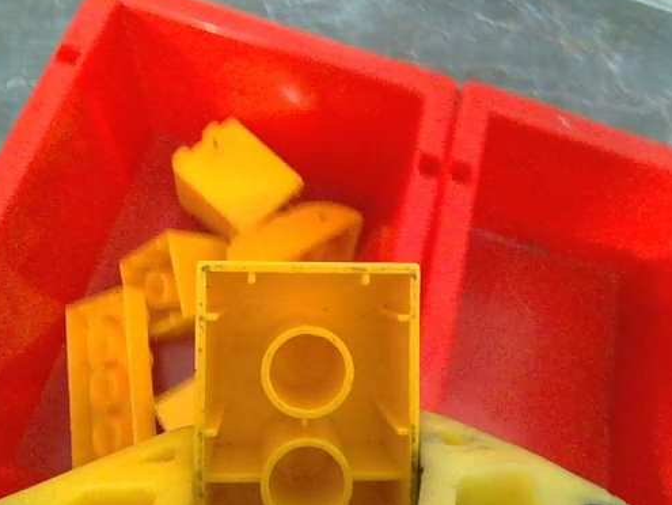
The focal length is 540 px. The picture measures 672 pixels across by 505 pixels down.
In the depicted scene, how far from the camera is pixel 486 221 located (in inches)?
9.17

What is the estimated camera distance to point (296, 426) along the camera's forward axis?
7.7 centimetres

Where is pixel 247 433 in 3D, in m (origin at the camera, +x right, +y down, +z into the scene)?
(-0.014, 0.028, 0.081)

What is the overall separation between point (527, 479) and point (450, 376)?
153 mm

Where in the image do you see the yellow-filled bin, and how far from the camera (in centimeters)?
(12,197), 13.5 centimeters

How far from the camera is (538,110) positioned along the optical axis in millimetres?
174

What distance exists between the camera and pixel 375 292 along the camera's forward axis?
81mm

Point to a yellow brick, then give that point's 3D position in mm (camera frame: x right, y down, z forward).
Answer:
[308,372], at (-4, 18, 82)

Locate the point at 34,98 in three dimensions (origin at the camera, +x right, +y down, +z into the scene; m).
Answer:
(-0.085, -0.043, 0.144)

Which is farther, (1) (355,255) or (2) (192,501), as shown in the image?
(1) (355,255)

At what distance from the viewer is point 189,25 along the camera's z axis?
163 mm

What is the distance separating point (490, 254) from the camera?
0.789ft

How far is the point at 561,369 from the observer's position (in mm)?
229

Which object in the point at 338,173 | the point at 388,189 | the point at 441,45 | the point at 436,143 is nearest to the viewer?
the point at 436,143

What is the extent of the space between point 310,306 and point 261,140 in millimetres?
145

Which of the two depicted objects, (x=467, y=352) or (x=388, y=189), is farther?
(x=467, y=352)

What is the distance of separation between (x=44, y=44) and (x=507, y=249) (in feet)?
0.761

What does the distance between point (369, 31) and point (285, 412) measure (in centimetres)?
24.3

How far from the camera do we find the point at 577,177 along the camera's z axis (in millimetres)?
190
